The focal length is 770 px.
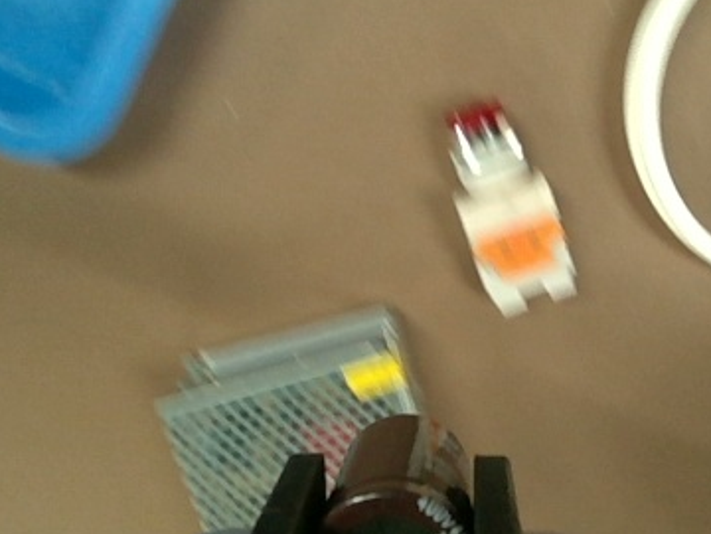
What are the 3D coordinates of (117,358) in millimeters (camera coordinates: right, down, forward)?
(-105, 41, 356)

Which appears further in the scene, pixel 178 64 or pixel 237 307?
pixel 237 307

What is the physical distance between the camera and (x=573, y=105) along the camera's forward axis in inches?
12.16

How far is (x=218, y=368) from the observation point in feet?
1.103

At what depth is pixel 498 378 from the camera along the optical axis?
341 mm

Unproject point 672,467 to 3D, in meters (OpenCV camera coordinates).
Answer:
(0.147, 0.093, 0.343)

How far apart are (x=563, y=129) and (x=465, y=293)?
3.23 inches

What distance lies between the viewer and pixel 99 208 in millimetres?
341

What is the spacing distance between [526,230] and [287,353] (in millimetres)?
113

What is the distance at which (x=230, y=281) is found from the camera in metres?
0.343

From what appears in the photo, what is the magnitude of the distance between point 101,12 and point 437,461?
24.9cm

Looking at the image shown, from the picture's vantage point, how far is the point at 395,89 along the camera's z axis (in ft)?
1.034

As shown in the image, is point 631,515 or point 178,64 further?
point 631,515

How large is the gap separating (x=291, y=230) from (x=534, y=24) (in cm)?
13.3

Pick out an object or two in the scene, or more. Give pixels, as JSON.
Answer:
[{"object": "mesh box", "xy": [281, 398]}]

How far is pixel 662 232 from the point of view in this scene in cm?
31.7

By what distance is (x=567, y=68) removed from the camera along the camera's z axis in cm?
30.6

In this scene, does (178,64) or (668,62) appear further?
(178,64)
